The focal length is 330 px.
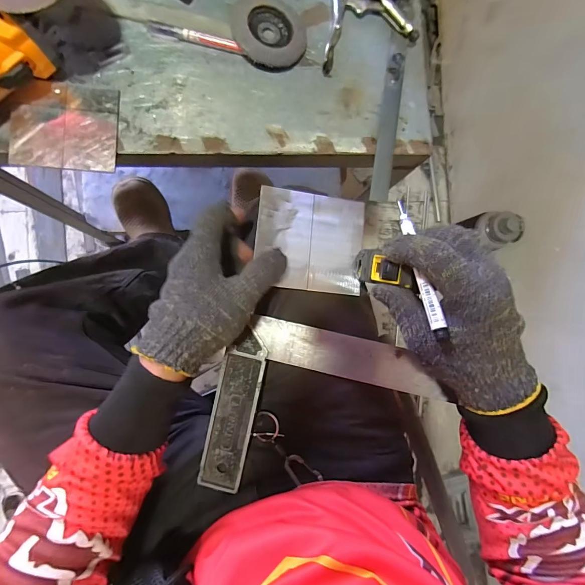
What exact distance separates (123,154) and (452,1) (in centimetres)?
107.5

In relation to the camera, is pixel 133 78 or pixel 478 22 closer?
pixel 133 78

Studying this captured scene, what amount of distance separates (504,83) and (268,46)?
0.72 m

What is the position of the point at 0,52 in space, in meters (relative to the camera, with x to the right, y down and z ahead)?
(-0.290, -0.238, 0.329)

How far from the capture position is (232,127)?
41.1cm

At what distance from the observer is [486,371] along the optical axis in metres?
0.25

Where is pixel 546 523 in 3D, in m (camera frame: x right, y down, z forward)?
(0.204, 0.185, 0.266)

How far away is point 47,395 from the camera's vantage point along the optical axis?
34.1 centimetres

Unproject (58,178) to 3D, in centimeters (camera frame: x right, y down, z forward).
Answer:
(-61.8, -30.0, 87.5)

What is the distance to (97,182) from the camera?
761 millimetres

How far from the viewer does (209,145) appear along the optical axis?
0.41m

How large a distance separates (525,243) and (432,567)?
739mm

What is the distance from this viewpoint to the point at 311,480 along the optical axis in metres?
0.35

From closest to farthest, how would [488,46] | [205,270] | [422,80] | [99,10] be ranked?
1. [205,270]
2. [99,10]
3. [422,80]
4. [488,46]

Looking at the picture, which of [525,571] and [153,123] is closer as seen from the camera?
[525,571]

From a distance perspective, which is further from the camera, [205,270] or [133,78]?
[133,78]

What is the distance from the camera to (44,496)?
251mm

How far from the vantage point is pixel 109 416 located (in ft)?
0.86

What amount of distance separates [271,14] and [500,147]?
69.6cm

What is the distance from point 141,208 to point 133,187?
42 mm

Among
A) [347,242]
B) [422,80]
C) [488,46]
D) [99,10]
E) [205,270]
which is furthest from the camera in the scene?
[488,46]

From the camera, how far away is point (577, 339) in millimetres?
665

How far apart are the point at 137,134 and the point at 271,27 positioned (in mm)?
214
